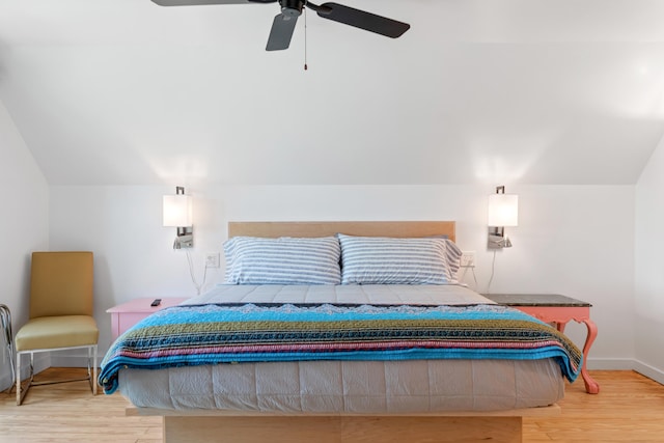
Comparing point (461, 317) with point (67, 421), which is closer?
point (461, 317)

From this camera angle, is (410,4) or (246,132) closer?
(410,4)

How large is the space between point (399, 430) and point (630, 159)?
263cm

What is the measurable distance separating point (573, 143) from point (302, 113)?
190cm

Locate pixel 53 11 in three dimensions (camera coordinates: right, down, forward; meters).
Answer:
(-1.51, -1.14, 2.35)

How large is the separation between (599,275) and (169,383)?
3.10 metres

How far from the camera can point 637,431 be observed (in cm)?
229

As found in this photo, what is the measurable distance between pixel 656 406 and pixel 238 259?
8.92ft

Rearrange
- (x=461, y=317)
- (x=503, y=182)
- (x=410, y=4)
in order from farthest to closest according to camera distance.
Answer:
(x=503, y=182) → (x=410, y=4) → (x=461, y=317)

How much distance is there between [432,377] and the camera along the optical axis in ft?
5.50

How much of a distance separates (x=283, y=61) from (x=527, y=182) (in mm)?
2007

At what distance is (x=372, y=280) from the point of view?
281cm

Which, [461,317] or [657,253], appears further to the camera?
[657,253]

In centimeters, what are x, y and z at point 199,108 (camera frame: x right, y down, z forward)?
(-88, -75, 289)

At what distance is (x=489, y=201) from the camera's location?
3.21 m

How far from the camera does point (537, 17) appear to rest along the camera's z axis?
2381mm

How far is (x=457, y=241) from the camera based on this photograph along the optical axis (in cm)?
331

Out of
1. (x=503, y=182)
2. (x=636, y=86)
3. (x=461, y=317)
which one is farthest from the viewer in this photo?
(x=503, y=182)

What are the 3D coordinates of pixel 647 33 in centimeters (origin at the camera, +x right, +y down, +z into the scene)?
(179, -107, 246)

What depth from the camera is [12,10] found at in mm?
2340

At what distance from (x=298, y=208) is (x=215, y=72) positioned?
114 cm

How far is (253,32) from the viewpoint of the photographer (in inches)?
99.2

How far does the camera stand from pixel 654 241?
10.1ft
